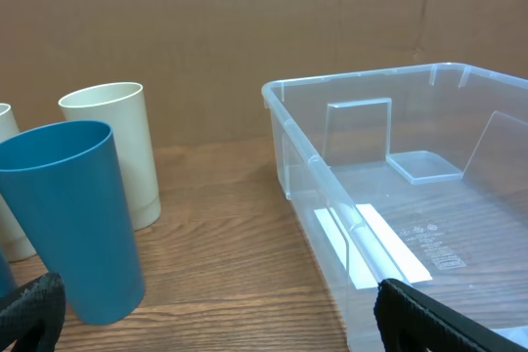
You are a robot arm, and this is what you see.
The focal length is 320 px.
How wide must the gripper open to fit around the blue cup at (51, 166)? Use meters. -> 0.076
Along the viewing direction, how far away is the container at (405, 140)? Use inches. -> 18.4
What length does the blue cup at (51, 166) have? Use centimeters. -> 17.8
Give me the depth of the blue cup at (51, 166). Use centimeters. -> 20.0
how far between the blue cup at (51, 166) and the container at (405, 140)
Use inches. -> 18.3
